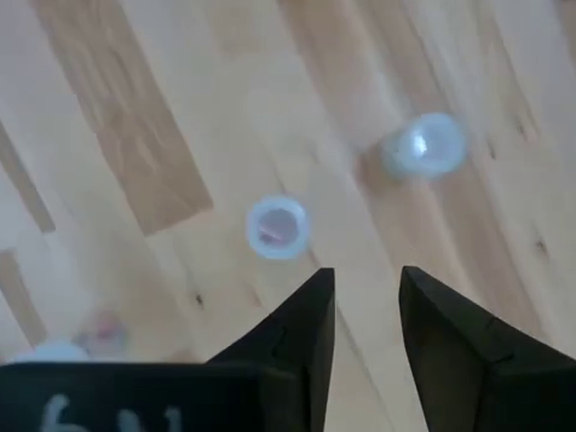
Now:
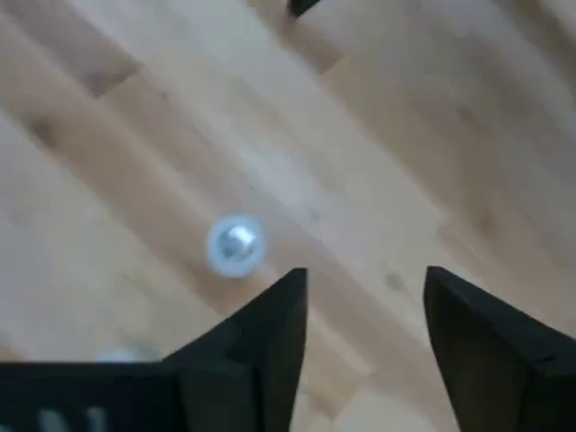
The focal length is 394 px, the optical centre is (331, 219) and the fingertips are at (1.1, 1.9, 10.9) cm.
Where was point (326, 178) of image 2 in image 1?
[518, 118]
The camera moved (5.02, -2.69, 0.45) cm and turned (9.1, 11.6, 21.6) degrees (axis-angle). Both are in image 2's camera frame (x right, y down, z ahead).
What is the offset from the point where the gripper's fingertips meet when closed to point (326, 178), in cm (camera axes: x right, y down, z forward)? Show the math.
Same point in image 1: (518, 118)
Lens distortion: small
With the camera's turn undone = (518, 118) rotated by (-9.1, -11.6, -21.6) degrees = (391, 144)
Disparity in x = 391 - 326 = 65 px
Pixels from centre = 391 - 331 = 60 px
Depth = (focal length * move right - pixels from centre * move ahead) / disparity = (394 * 5.02 - 60 * 0.45) / 65 = (1977.88 - 27) / 65 = 1950.88 / 65 = 30.0 cm
Right of the camera = (x - centre x) * depth / focal length = (326 - 331) * 30.0 / 394 = -0.4 cm
Down from the camera = (y - centre y) * depth / focal length = (178 - 219) * 30.0 / 394 = -3.1 cm
Offset = (right, down, depth) - fingertips = (-0.4, -3.1, 30.0) - (1.1, 1.9, 10.9) = (-1.5, -5.0, 19.1) cm
Between the fingers? no
